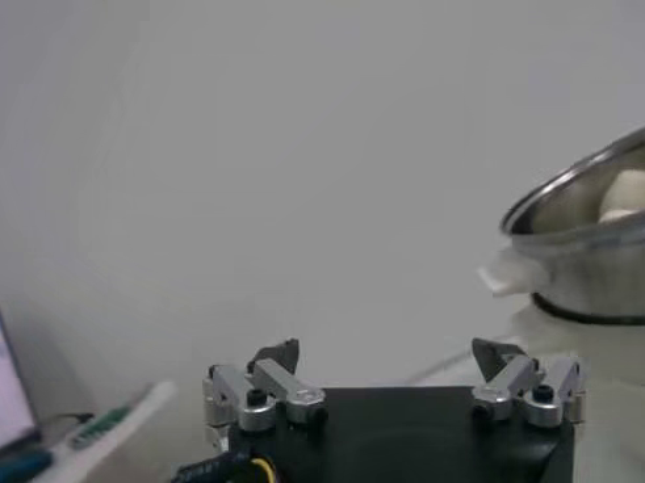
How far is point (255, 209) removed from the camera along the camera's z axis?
69.9 centimetres

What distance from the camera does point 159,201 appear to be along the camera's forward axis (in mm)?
724

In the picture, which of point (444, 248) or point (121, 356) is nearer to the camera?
point (444, 248)

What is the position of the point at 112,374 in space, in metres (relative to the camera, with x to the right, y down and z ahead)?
(-0.363, 0.232, 0.782)

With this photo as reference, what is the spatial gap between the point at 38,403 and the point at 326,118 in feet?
2.334

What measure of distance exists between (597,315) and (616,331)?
0.016m

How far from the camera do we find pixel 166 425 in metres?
0.779

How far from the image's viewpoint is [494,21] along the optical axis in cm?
59.8

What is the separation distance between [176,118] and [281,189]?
19.8cm

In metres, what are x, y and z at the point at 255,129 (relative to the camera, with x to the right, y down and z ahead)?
(-0.102, -0.173, 0.681)

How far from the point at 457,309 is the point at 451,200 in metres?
0.173

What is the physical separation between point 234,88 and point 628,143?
538 mm

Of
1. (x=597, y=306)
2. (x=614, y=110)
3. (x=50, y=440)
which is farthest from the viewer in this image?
(x=50, y=440)

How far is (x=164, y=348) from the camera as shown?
2.490 ft

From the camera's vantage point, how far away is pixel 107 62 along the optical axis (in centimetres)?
70.5

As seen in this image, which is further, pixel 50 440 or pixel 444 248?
pixel 50 440

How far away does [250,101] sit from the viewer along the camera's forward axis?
0.677 meters

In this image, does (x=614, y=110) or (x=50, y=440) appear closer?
(x=614, y=110)

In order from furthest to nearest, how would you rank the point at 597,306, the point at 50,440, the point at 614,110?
the point at 50,440, the point at 614,110, the point at 597,306

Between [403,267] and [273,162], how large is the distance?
0.857 ft

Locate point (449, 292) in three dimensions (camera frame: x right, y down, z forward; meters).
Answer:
(0.202, 0.080, 0.666)

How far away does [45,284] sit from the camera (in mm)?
777

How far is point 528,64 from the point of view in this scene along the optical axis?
59.8 cm
